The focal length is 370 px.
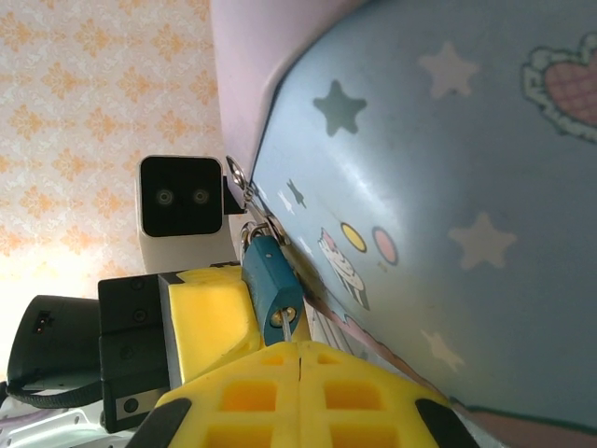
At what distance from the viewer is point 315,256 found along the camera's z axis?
0.303ft

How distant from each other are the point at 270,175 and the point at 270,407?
0.052 metres

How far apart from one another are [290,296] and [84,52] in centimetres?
70.3

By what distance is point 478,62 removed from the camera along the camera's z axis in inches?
1.96

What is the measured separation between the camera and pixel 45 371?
0.205 meters

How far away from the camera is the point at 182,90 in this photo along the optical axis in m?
0.654

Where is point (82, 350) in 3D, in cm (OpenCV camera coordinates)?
(-12.9, 7.6, 21.2)

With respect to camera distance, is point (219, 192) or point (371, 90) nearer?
point (371, 90)

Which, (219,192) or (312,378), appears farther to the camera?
(219,192)

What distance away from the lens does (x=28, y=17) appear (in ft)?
1.952

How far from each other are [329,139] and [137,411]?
0.537ft

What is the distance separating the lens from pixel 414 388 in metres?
0.067

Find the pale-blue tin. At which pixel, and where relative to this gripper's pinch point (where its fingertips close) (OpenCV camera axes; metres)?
(448, 187), offset (0.021, -0.040, -0.040)

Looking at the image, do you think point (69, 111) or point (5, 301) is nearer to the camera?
point (69, 111)

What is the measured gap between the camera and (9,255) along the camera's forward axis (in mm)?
677

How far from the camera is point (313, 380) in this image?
7.1cm

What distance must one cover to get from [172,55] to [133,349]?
60.7 cm

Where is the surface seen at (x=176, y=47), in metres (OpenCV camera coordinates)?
(-0.221, -0.306, 0.637)
